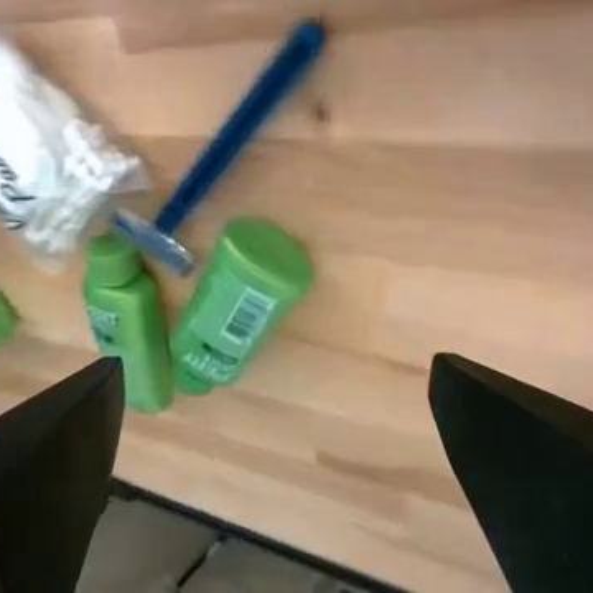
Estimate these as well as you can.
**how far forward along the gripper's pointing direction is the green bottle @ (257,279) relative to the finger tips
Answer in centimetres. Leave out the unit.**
7.7

